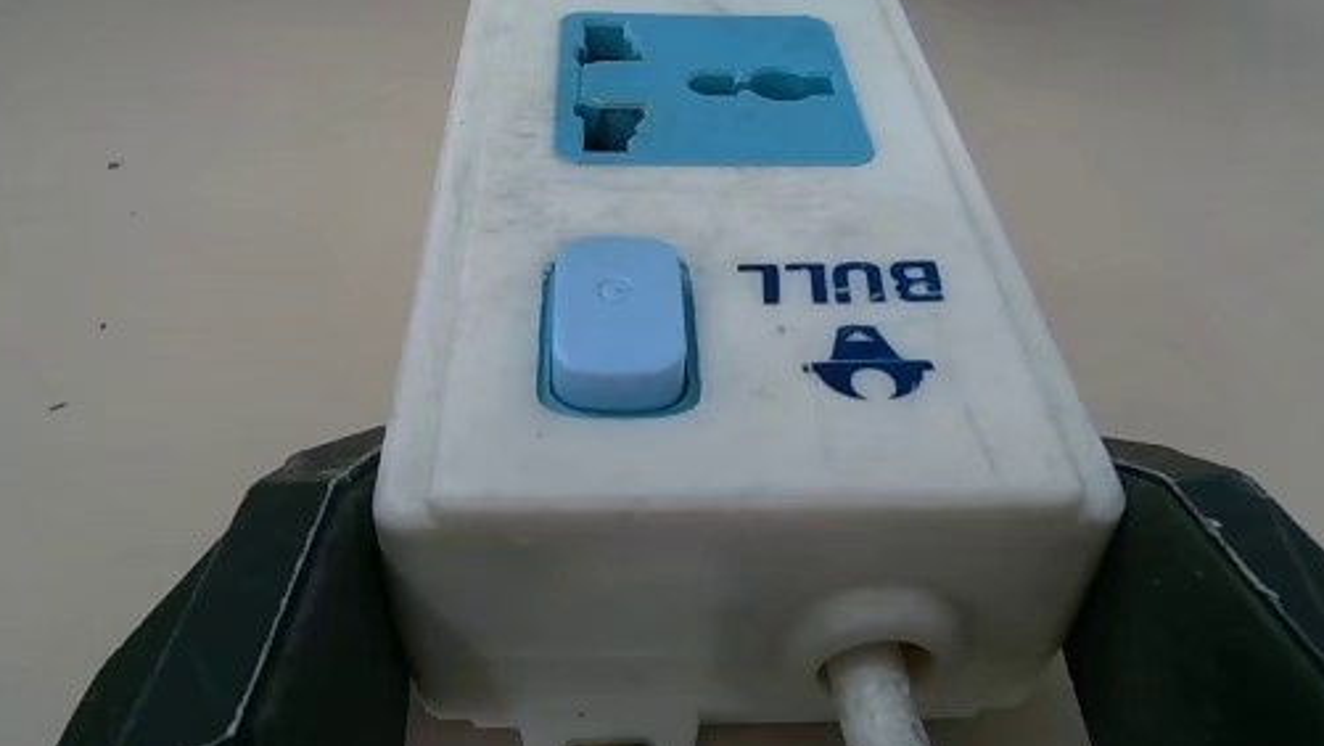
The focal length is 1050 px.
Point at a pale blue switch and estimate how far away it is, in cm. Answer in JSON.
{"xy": [617, 287], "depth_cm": 8.1}
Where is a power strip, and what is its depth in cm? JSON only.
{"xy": [741, 424], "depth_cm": 7.6}
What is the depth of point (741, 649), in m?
0.081
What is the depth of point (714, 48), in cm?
11.7
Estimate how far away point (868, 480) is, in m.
0.073
